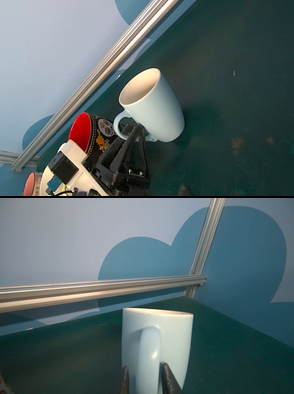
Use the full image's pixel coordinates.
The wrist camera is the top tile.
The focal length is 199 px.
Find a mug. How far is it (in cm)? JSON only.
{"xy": [153, 108], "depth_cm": 29.2}
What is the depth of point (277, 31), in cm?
28.7
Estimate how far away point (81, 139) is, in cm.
46.7
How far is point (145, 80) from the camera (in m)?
0.315
